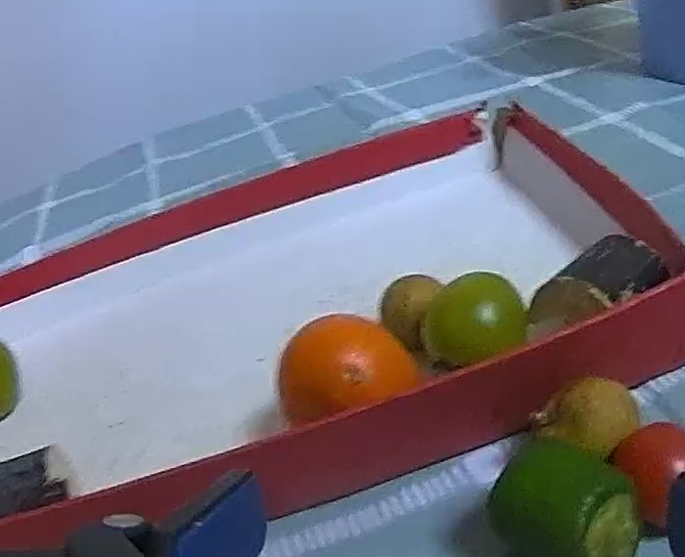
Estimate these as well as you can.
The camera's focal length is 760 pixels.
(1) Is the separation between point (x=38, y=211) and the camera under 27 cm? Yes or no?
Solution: No.
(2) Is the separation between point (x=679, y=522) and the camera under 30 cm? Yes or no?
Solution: Yes.
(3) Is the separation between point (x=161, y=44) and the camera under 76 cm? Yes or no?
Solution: No.
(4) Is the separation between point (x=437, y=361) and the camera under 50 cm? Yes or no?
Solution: Yes.
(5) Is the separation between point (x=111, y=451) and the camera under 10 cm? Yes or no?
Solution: No.
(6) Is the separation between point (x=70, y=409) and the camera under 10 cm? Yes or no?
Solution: No.
